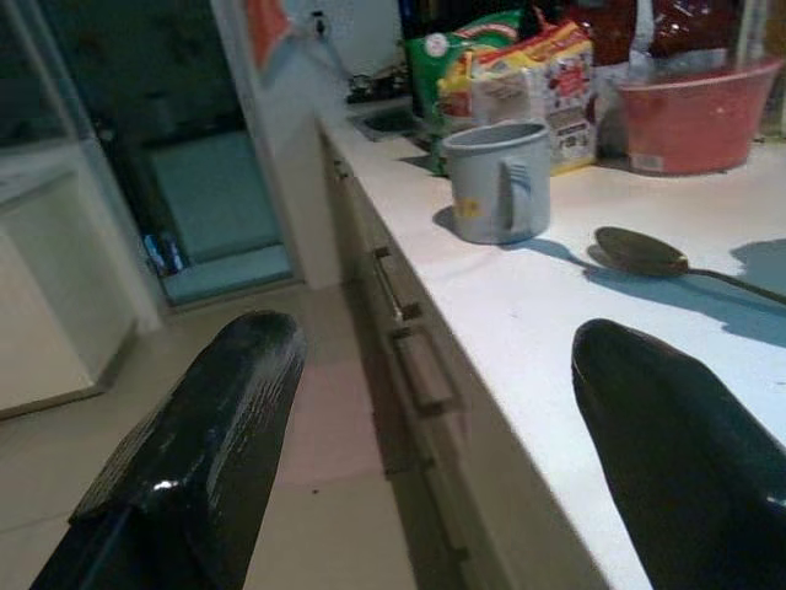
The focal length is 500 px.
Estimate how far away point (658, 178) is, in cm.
46.6
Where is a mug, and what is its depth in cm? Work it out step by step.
Position in the image: (495, 182)
Opposite edges: (451, 189), (550, 172)
Span in pixels = sqrt((550 - 451)^2 + (189 - 172)^2) = 100 px
Actual span ≈ 7.7 cm
Depth = focal length * actual span / span in pixels = 500 * 7.7 / 100 = 38.5 cm
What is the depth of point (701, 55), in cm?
49.9
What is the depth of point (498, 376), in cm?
25.1
